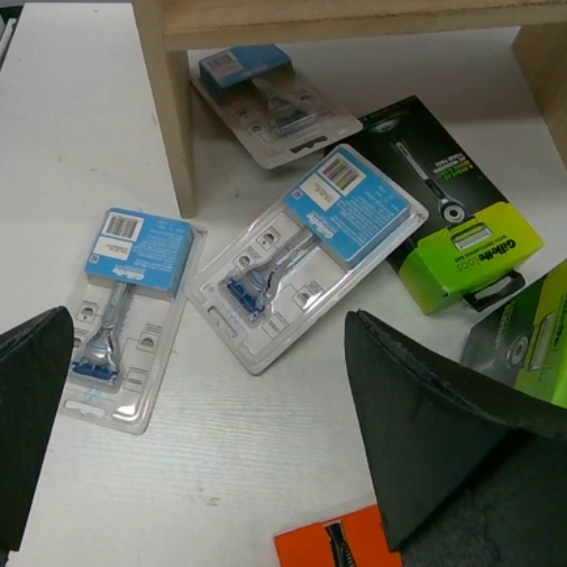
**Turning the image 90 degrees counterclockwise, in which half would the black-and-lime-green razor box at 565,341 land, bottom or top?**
Top.

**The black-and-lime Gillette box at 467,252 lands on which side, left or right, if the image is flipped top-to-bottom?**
Right.

